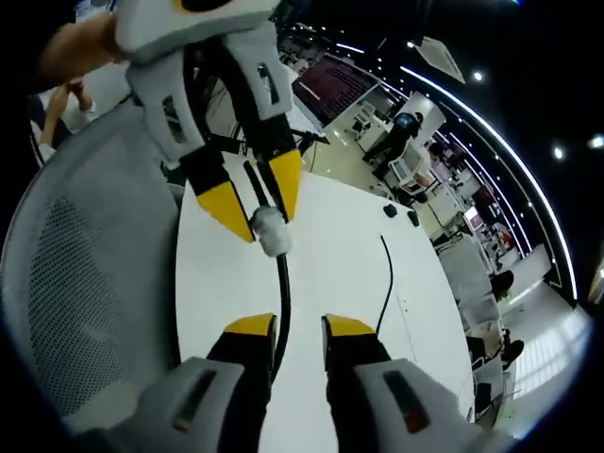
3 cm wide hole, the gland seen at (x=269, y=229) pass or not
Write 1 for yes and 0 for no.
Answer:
1
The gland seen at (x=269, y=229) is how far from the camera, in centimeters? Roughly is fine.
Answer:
Approximately 11 cm.
